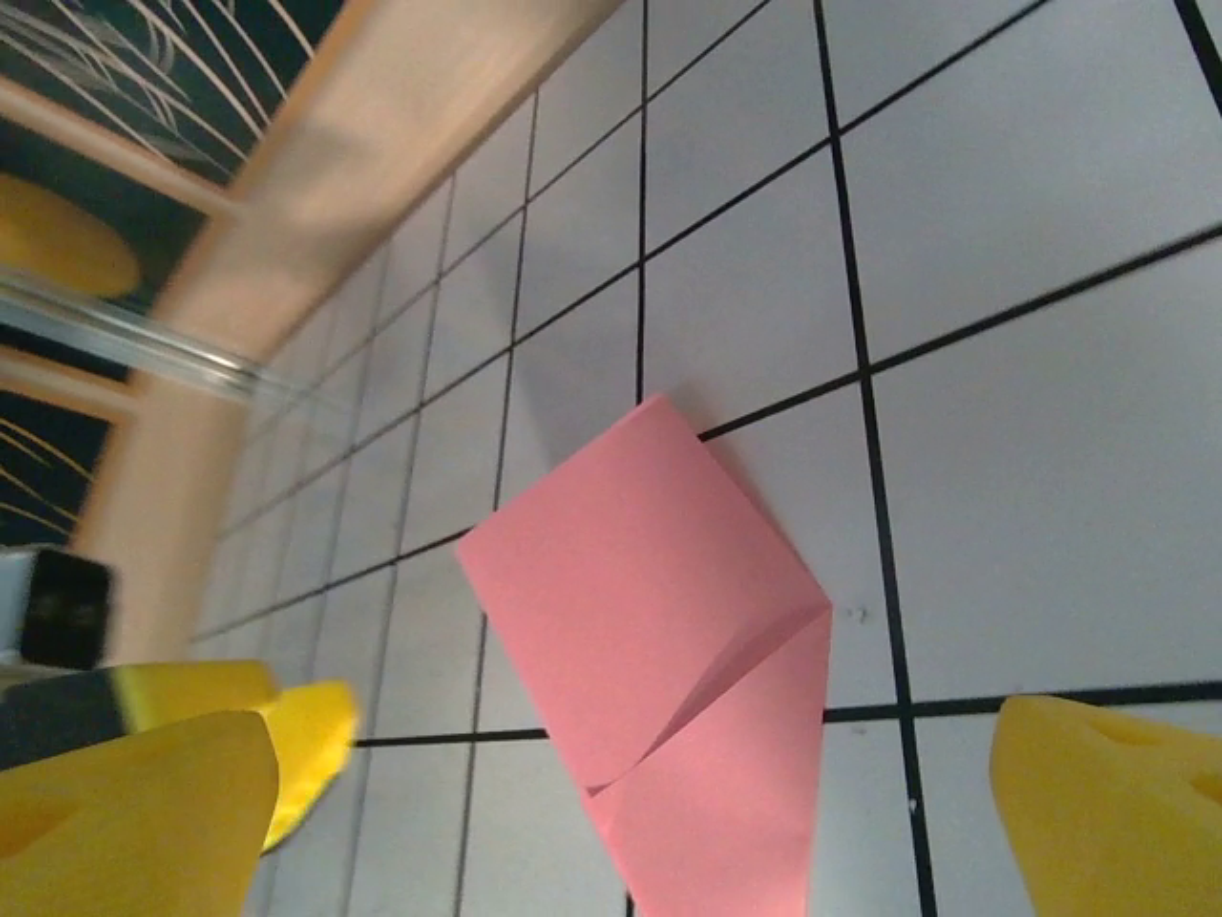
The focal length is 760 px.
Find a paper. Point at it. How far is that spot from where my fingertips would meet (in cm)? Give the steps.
Where the fingertips would meet: at (627, 745), depth ~ 9.3 cm
Paper: at (659, 619), depth ~ 24.2 cm
Ahead = object depth - fingertip depth = 24.2 - 9.3 = 14.9 cm
Right of the fingertips ~ 1.4 cm
Down from the fingertips ~ 1.5 cm
Straight-line distance = sqrt(ahead**2 + right**2 + down**2) = sqrt(14.9**2 + 1.4**2 + 1.5**2) = 15.0 cm
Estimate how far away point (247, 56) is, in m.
0.51
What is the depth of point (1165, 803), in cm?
6.4
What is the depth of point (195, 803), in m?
0.08
